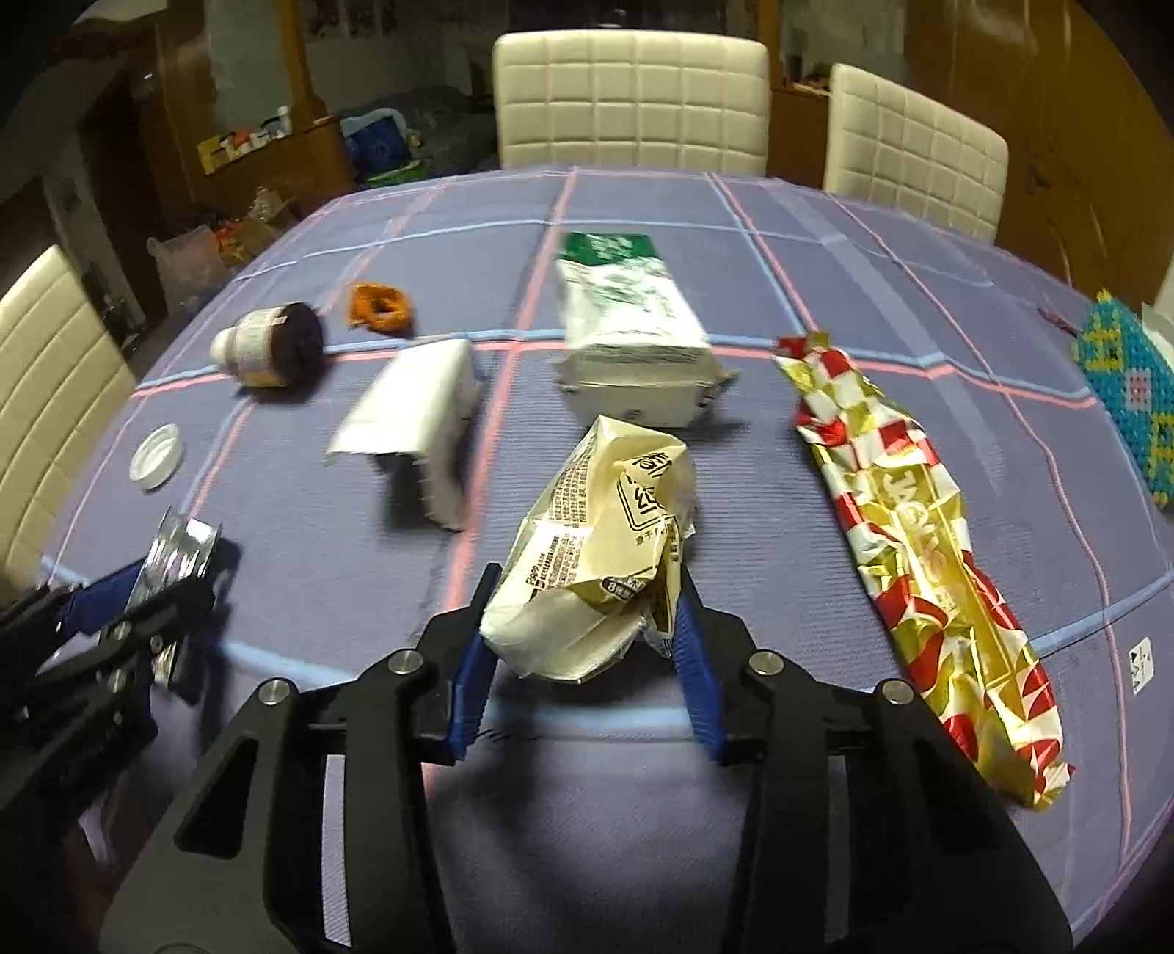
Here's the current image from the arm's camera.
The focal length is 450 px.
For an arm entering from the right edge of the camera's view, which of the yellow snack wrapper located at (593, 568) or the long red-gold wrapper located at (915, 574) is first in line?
The long red-gold wrapper

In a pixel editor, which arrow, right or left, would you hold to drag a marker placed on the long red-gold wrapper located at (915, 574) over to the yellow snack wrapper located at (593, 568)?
Left

